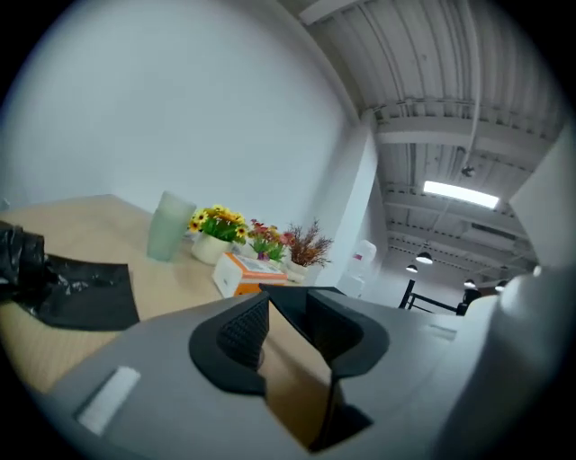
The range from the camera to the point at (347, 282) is one hundred fifty-four centimetres.
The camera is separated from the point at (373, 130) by one hundred thirty-eight centimetres.
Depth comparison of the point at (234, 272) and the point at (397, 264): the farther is the point at (397, 264).
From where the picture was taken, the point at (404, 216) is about three hundred twenty-nine centimetres away.
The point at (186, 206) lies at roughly twenty-four centimetres from the camera.
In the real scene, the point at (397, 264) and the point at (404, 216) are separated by one hundred eighty centimetres, point to point.
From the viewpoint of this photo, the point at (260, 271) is twenty-six centimetres away.
